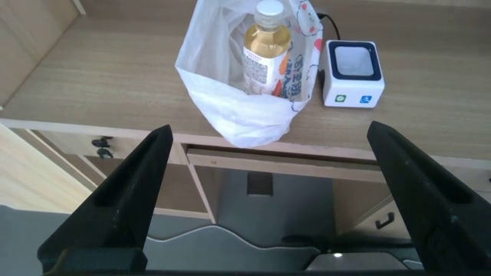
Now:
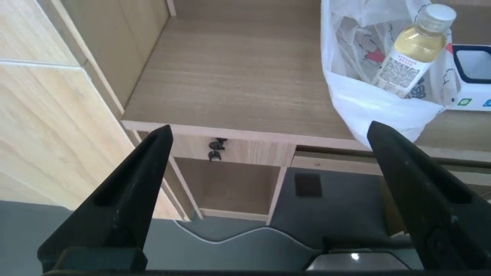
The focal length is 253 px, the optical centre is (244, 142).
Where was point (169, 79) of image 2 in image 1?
[58, 77]
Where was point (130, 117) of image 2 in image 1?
[8, 116]
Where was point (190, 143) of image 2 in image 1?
[82, 141]
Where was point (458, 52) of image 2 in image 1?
[337, 48]
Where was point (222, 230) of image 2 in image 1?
[169, 228]
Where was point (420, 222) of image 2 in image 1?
on the gripper
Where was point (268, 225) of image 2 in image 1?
[214, 223]
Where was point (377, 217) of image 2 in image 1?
[325, 215]
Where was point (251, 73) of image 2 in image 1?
[142, 71]
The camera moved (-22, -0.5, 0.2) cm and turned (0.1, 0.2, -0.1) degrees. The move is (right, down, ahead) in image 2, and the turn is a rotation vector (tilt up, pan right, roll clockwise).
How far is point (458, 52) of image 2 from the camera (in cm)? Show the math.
Match in image 1: (337, 48)
Lens distortion: small
Without the rotation = (337, 48) rotated by (-0.1, -0.2, 0.1) degrees = (336, 49)
Disparity in x = 336 - 458 = -122 px
Pixels from centre = 336 - 244 = 92 px
Depth = (focal length × move right - pixels from centre × move ahead) / disparity = (253 × (-22) - 92 × 0.2) / (-122) = (-5566 - 18.4) / (-122) = -5584.4 / (-122) = 45.8 cm
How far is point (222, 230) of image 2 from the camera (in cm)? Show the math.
Match in image 1: (169, 228)
Lens distortion: small
Without the rotation = (169, 228) rotated by (-0.1, -0.2, 0.1) degrees = (168, 228)
Disparity in x = 168 - 222 = -54 px
Pixels from centre = 168 - 244 = -76 px
Depth = (focal length × move right - pixels from centre × move ahead) / disparity = (253 × (-22) - (-76) × 0.2) / (-54) = (-5566 - (-15.2)) / (-54) = -5550.8 / (-54) = 102.8 cm
